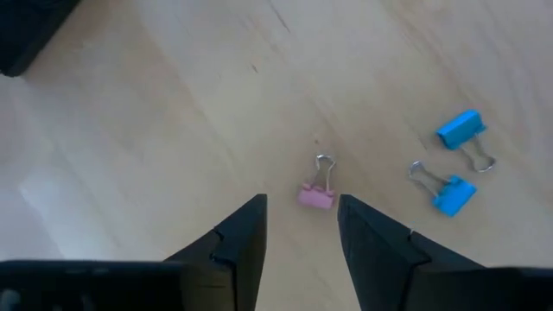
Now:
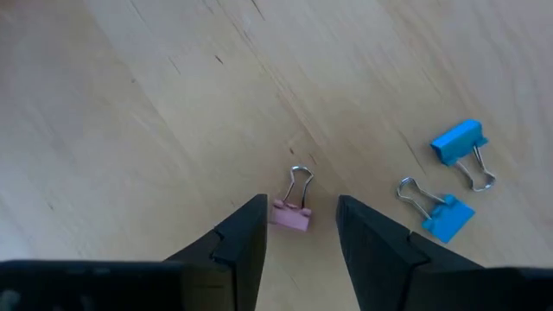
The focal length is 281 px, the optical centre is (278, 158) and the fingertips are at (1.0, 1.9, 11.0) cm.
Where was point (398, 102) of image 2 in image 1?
[407, 97]
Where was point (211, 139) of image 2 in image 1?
[249, 135]
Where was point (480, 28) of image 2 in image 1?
[478, 32]
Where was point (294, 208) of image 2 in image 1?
[319, 190]
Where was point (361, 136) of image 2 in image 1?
[376, 127]
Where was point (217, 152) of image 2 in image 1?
[254, 146]
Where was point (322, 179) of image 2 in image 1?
[344, 164]
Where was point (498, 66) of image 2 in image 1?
[495, 63]
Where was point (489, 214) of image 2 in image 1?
[492, 191]
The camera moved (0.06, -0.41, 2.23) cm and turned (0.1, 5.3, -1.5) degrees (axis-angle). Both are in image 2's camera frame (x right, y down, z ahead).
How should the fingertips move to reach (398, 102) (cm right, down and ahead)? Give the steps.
Match in image 1: (407, 97)
Lens distortion: small
With the camera's turn undone = (407, 97) rotated by (-0.1, -5.3, 1.5) degrees = (378, 103)
Shift in x = 378 - 398 = -20 px
Pixels from centre = 378 - 278 = 100 px
Depth = (focal length * move right - pixels from centre * move ahead) / shift = (281 * 0.06 - 100 * 2.23) / (-20) = (16.86 - 223) / (-20) = -206.14 / (-20) = 10.3 cm
Right of the camera = (x - centre x) * depth / focal length = (398 - 278) * 10.3 / 281 = 4.4 cm
Down from the camera = (y - centre y) * depth / focal length = (102 - 158) * 10.3 / 281 = -2.1 cm
From the fingertips = (right, down, depth) - fingertips = (4.4, -2.1, 10.3) - (1.0, 1.9, 11.0) = (3.4, -4.0, -0.7) cm
Would the fingertips close on that exact spot? no
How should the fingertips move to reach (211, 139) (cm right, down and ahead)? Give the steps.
Match in image 1: (249, 135)
Lens distortion: small
With the camera's turn undone = (249, 135) rotated by (-0.1, -5.3, 1.5) degrees = (223, 134)
Shift in x = 223 - 211 = 12 px
Pixels from centre = 223 - 278 = -55 px
Depth = (focal length * move right - pixels from centre * move ahead) / shift = (281 * 0.06 - (-55) * 2.23) / 12 = (16.86 - (-122.65)) / 12 = 139.51 / 12 = 11.6 cm
Right of the camera = (x - centre x) * depth / focal length = (211 - 278) * 11.6 / 281 = -2.8 cm
Down from the camera = (y - centre y) * depth / focal length = (139 - 158) * 11.6 / 281 = -0.8 cm
From the fingertips = (right, down, depth) - fingertips = (-2.8, -0.8, 11.6) - (1.0, 1.9, 11.0) = (-3.8, -2.7, 0.6) cm
Would the fingertips close on that exact spot? no
